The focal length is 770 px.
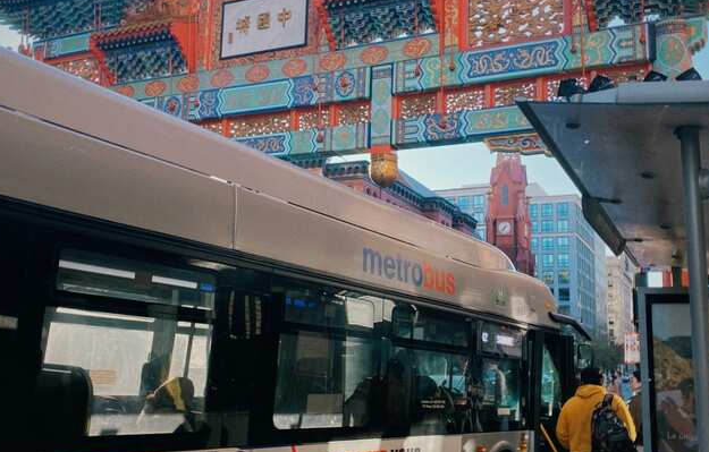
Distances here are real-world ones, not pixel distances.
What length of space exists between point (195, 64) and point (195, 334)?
44.9 ft

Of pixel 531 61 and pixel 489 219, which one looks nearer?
pixel 531 61

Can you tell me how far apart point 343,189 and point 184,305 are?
1865mm

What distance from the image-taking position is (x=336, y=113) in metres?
15.0

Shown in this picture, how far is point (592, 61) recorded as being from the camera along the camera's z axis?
12794mm

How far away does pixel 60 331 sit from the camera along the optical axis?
324cm

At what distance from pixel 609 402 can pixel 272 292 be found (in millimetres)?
2993

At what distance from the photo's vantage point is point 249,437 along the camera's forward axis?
4108 millimetres

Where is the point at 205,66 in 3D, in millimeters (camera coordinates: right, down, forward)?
(-3185, -3428, 16445)

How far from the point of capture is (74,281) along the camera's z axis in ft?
10.9

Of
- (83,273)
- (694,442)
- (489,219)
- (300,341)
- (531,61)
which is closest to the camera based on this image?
(83,273)

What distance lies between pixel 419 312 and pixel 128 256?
2.75m

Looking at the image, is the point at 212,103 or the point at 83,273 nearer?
the point at 83,273

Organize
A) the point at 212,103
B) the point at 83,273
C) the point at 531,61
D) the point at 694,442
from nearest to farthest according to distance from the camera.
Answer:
the point at 83,273, the point at 694,442, the point at 531,61, the point at 212,103

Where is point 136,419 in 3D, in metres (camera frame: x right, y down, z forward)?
(-1.00, 0.89, 3.54)

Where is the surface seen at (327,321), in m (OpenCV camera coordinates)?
(-0.17, 0.59, 4.78)

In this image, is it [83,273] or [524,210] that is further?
[524,210]

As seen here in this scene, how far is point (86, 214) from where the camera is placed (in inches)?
134

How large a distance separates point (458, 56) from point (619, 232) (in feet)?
25.1

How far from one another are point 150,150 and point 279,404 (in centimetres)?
159

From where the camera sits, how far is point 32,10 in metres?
18.2

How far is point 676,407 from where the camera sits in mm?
5928

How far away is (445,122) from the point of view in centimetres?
1391
